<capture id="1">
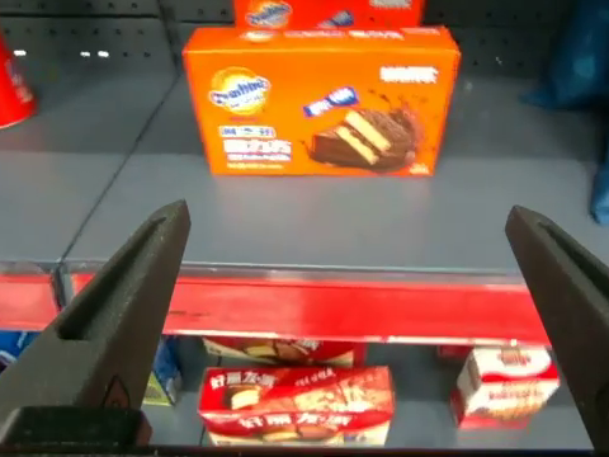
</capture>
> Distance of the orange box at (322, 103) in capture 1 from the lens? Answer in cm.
29.0cm
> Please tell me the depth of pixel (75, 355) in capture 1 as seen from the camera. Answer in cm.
7.3cm
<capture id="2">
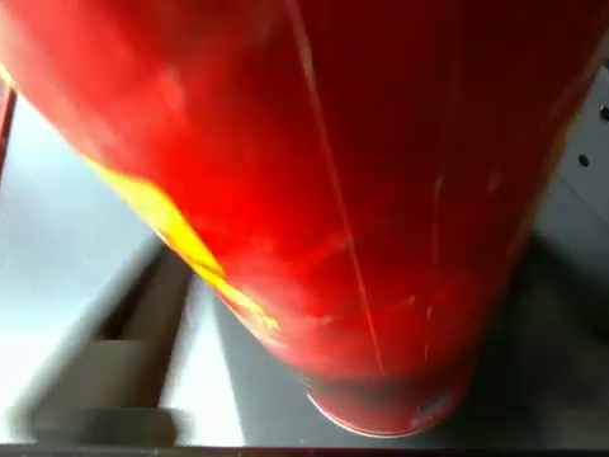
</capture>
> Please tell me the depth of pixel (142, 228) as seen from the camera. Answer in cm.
23.7cm
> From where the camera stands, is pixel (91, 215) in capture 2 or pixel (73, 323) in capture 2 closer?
pixel (73, 323) in capture 2
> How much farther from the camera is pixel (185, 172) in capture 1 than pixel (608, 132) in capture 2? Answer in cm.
20.1cm
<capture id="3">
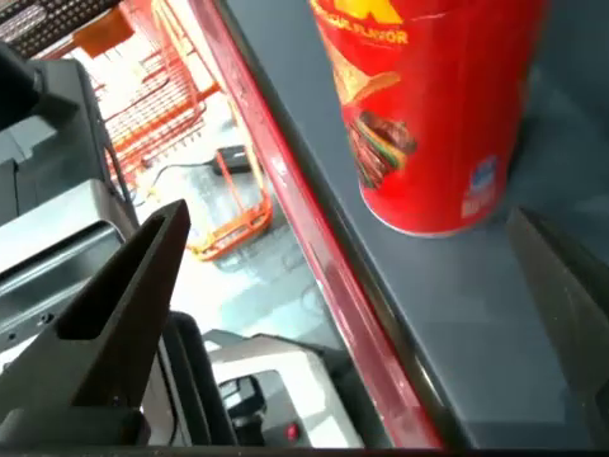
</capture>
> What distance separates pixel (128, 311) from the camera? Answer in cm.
8.4cm
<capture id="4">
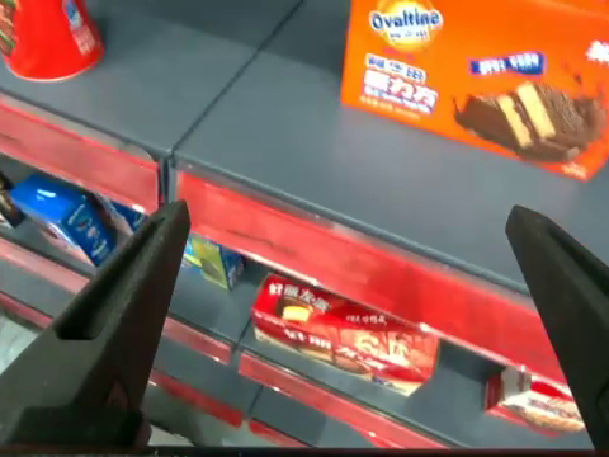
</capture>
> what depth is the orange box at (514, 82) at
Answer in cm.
23.7cm
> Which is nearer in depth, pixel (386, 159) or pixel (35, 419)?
pixel (35, 419)
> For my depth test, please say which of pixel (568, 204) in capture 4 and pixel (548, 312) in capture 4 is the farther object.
pixel (568, 204) in capture 4
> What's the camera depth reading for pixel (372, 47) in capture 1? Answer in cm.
26.3cm
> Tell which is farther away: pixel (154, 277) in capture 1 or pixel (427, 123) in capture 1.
pixel (427, 123) in capture 1
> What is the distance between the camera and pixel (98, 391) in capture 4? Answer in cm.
7.3cm
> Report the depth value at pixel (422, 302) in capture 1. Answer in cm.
26.1cm
